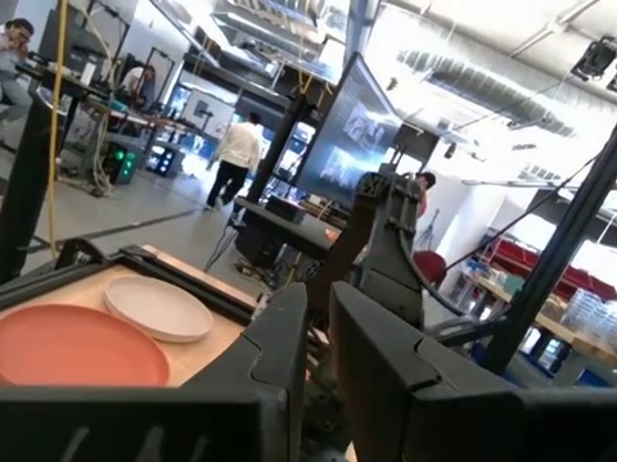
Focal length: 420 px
Let me check the distance from the spot at x=379, y=122 to the spot at x=442, y=353. Answer in feet. Roughly is fine.

6

Give me the range from the camera to the spot at x=379, y=122. Answer in feet. Roughly is fine.

6

What distance is the spot at x=207, y=95 from the camera at? Answer in feet. Roughly is fine.

18

Is the spot at x=519, y=37 in front of the spot at x=30, y=374, as seen from the camera?

no

How far off is the spot at x=377, y=136 from whoever took this picture? Answer in feet. Roughly is fine.

6

